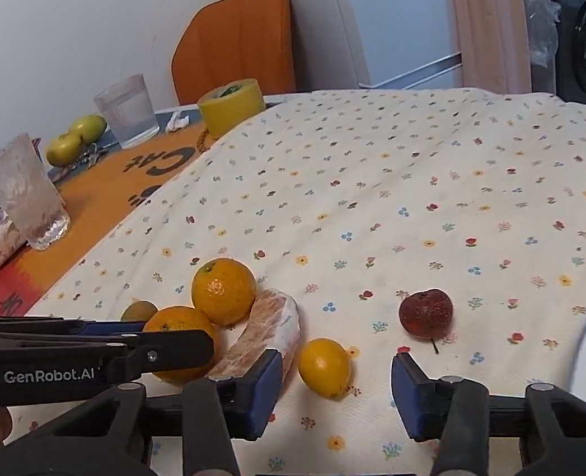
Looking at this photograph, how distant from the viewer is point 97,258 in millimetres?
357

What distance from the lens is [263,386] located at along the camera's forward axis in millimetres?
113

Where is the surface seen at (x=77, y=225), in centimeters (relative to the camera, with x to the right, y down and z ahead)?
(-25.9, -1.8, 45.3)

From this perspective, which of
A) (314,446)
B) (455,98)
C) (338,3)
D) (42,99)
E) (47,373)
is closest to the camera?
(47,373)

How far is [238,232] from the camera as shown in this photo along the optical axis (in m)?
0.318

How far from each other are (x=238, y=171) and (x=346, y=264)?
7.24 inches

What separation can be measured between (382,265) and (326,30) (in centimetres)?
86.8

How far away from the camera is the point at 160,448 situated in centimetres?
18.3

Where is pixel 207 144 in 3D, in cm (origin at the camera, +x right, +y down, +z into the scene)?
(-10.9, -11.8, 51.2)

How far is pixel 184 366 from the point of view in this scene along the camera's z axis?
186mm

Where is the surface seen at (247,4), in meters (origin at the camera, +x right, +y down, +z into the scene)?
(-0.140, -0.650, 1.029)

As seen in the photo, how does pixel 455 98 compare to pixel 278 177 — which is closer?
pixel 278 177

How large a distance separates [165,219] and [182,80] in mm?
1007

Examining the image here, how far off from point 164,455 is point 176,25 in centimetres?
128.1

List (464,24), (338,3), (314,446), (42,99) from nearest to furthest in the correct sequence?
(314,446) → (338,3) → (464,24) → (42,99)

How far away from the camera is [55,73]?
1.028 meters

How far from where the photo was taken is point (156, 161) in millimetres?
525

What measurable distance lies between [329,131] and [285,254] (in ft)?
0.627

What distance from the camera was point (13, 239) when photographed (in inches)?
18.06

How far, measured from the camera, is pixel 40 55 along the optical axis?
0.980 m

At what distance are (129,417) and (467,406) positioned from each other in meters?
0.071

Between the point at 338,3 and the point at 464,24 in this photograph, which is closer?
the point at 338,3

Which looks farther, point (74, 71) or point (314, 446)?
point (74, 71)
